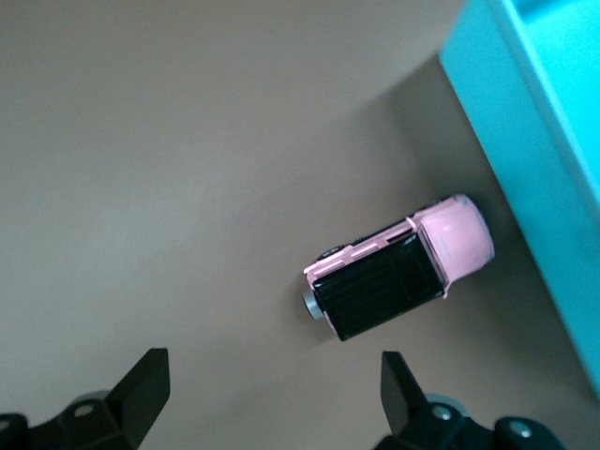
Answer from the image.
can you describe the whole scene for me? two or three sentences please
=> a pink toy car with a black roof sits on a plain greyish surface, seen from above. part of a bright blue container is at the right, casting a shadow on the surface. two black gripper fingers poke in from the bottom edge.
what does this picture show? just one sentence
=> it shows a pink and black toy car on a grey surface beside a bright blue container, with a black gripper's fingers at the bottom.
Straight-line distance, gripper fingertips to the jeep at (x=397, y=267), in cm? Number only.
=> 10.0
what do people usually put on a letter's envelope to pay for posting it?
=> a postage stamp
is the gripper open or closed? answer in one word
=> open
